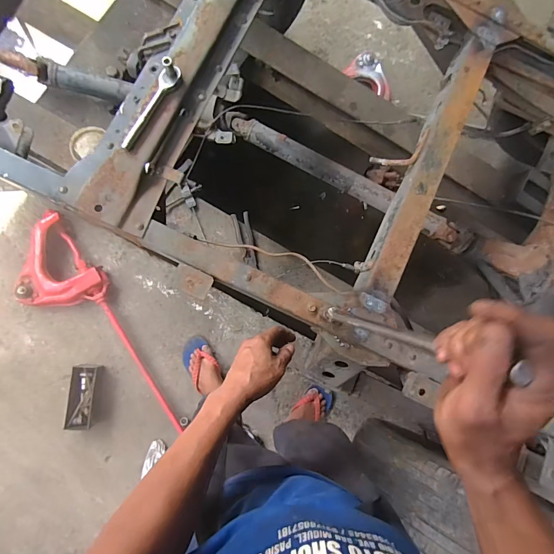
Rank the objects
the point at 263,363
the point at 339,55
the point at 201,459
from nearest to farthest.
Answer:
the point at 201,459 → the point at 263,363 → the point at 339,55

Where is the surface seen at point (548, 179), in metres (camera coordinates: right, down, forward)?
(0.848, -0.304, 1.097)

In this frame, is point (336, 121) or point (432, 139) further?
point (336, 121)

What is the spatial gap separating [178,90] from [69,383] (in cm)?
101.3

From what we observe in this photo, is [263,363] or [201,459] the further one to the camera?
[263,363]

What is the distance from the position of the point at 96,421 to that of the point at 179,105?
1.023 meters

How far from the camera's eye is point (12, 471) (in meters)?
1.123

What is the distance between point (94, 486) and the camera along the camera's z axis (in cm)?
114.4

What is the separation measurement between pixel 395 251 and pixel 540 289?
1.758ft

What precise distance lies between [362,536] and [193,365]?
961 mm

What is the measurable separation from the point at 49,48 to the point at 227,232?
1.165m

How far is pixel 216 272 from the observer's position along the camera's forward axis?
684 millimetres

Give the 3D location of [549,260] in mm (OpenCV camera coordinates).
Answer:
(751, -45, 969)

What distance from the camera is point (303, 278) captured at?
3.491 ft

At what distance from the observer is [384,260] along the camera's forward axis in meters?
0.721

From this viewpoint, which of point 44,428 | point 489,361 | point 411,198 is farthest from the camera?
point 44,428

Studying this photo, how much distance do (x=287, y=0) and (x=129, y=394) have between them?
4.576 ft

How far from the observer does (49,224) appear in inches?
46.44

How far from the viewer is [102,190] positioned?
2.167ft

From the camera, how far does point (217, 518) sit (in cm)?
43.1

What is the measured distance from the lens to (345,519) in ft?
1.197

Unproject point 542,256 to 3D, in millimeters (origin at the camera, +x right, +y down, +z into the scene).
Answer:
(748, -59, 991)

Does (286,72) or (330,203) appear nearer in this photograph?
(286,72)
